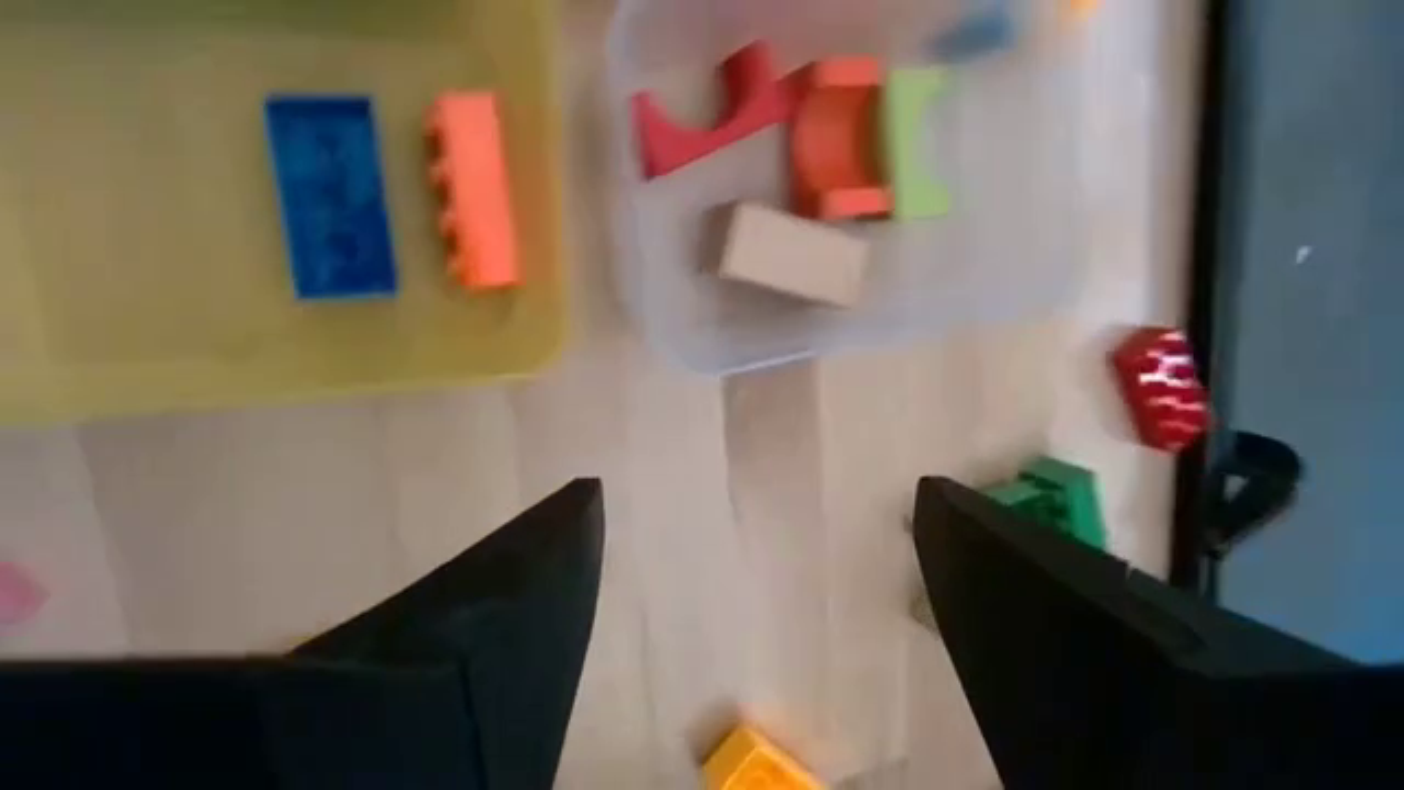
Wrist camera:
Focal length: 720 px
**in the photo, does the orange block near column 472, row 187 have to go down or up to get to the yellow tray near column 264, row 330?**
down

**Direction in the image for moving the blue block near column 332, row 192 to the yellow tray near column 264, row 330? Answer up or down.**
down

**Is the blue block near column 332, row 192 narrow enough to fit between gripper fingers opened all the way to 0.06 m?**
Yes.

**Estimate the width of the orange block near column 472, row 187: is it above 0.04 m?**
No.

